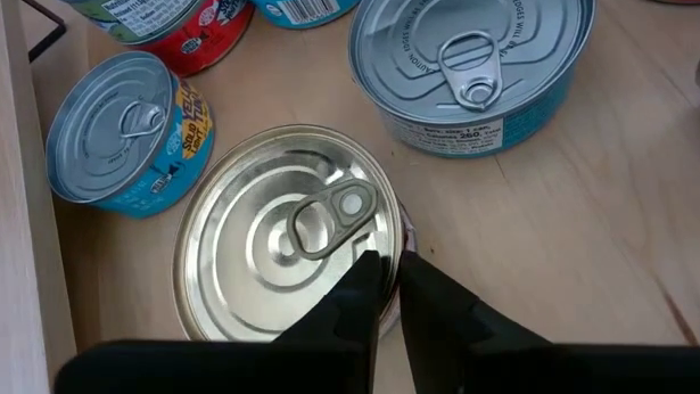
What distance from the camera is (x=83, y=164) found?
0.193 m

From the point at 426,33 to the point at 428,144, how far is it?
0.042 meters

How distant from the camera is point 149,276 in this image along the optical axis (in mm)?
194

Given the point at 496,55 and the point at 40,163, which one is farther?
the point at 40,163

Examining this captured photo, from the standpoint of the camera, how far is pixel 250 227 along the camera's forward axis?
0.134 meters

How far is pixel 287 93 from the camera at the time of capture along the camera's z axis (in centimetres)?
19.6

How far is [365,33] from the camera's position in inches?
5.94

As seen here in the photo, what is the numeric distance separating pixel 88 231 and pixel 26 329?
0.261 ft

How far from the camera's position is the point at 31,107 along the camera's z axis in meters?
0.218

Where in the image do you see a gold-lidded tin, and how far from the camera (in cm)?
(289, 251), 12.8 cm

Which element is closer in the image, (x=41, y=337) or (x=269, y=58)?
(x=41, y=337)

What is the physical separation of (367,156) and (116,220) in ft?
0.568

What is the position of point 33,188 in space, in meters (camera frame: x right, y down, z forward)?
(-0.158, -0.004, 0.186)

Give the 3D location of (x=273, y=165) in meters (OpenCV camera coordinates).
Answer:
(-0.027, -0.011, 0.134)

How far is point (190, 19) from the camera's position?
0.198 m

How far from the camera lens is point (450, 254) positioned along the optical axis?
0.143m

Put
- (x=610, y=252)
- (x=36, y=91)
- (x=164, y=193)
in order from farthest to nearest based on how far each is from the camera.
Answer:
(x=36, y=91) > (x=164, y=193) > (x=610, y=252)

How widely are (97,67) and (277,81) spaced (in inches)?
4.06
